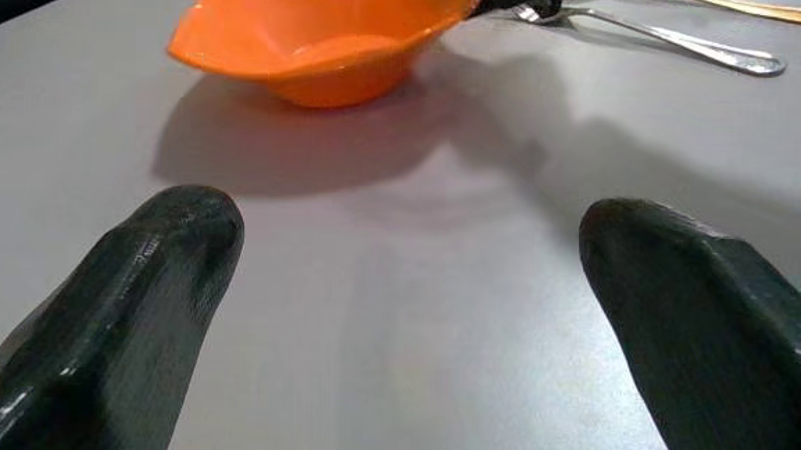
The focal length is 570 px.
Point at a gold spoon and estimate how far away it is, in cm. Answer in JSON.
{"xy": [753, 7], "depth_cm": 32.7}
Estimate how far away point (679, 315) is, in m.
0.073
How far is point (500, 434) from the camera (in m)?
0.166
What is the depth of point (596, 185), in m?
0.243
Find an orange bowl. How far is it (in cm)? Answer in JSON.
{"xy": [311, 24], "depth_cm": 40.5}
